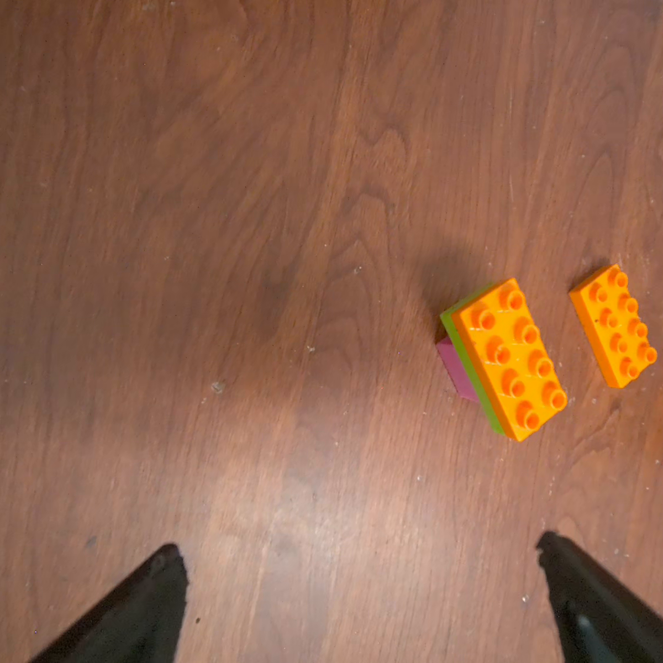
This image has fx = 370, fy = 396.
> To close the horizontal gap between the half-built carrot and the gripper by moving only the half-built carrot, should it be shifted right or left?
left
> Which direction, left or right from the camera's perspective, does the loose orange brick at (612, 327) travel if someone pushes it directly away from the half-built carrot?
right
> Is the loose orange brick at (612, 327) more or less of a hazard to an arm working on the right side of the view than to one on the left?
more
